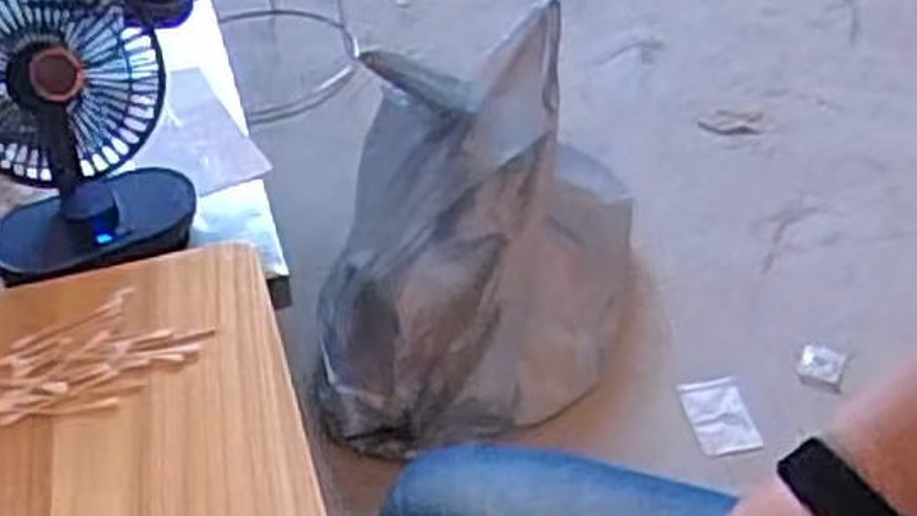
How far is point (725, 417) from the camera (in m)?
1.254
